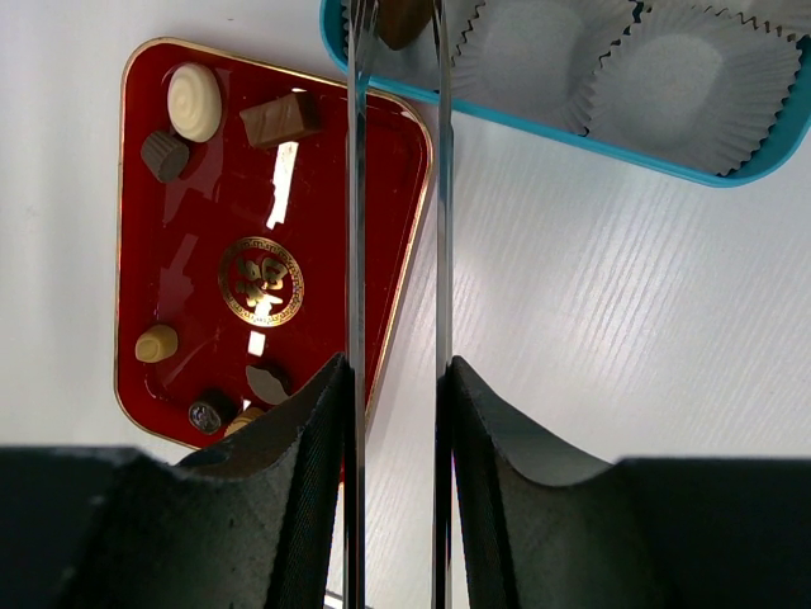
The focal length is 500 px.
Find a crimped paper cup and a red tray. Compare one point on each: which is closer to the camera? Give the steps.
Crimped paper cup: pixel (691, 89), depth: about 22.1 cm
Red tray: pixel (184, 229), depth: about 29.2 cm
Compare the depths: 22.1 < 29.2
Closer: crimped paper cup
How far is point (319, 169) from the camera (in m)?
0.265
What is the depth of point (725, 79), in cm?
21.6
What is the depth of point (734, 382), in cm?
26.0
